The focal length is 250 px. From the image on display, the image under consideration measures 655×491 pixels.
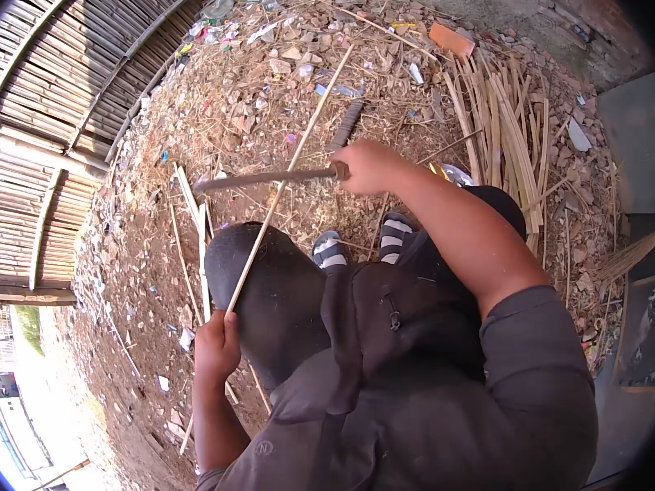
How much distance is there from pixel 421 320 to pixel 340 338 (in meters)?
0.09

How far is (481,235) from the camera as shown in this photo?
0.25 meters

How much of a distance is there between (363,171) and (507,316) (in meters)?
0.28

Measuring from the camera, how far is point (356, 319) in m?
0.27

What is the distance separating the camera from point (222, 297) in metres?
0.39

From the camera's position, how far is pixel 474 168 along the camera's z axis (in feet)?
2.18

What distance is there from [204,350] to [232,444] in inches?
6.90

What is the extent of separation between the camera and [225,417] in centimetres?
31.8

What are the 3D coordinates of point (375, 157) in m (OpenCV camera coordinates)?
(0.073, -0.131, 0.354)

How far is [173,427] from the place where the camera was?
2.657 feet

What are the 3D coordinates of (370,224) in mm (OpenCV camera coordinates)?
(135, -65, 772)

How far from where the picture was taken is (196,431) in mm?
289

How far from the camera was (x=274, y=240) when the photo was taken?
423 mm

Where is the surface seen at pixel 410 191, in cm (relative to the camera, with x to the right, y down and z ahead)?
(11.7, -7.5, 33.5)

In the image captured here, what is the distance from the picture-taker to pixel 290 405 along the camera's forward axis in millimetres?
286

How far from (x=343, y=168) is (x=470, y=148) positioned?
556 millimetres
